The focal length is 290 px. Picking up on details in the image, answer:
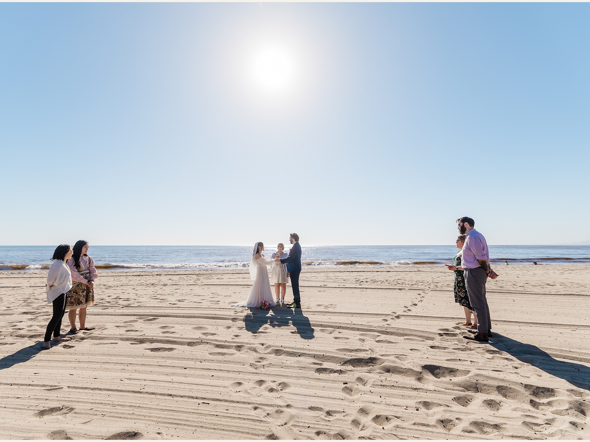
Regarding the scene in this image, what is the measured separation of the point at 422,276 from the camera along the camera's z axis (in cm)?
1443

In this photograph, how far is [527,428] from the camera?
8.69 ft

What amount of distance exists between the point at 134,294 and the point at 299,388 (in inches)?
327

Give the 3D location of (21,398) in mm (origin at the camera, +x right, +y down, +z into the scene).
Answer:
(-2955, 1926, 2956)

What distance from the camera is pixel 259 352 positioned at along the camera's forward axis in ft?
14.1

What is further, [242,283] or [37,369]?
[242,283]

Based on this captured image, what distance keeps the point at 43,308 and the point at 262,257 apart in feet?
19.3

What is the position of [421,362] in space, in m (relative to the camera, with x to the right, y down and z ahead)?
(1.71, 1.94, 3.93)

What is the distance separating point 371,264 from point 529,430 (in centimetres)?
2704

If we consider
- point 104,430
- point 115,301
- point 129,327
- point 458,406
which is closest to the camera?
point 104,430

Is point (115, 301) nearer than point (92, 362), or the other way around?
point (92, 362)

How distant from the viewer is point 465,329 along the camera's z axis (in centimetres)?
546

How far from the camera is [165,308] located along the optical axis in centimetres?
725

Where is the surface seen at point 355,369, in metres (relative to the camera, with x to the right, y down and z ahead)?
(0.78, 1.95, 3.76)

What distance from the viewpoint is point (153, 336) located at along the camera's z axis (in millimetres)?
4931

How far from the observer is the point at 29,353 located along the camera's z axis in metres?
4.16

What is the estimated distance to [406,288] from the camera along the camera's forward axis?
10746 millimetres

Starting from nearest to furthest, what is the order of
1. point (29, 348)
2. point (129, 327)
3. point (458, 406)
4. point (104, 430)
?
point (104, 430), point (458, 406), point (29, 348), point (129, 327)

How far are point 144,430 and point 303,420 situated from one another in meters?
1.44

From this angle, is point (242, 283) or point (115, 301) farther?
point (242, 283)

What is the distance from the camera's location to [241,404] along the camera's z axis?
9.56 ft

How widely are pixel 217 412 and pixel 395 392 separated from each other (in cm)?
193

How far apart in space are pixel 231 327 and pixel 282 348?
152 cm
